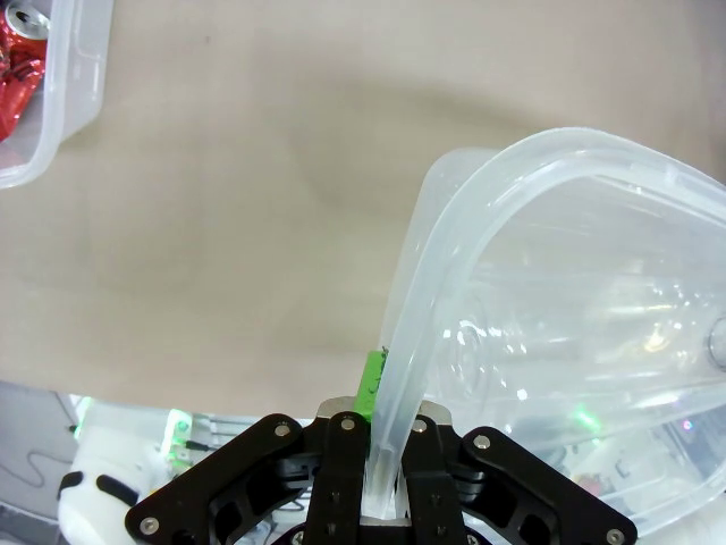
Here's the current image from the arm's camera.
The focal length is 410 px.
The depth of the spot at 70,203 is 267 mm.
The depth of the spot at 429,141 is 284 mm.
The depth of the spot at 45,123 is 151 mm.
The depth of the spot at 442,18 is 242 mm.
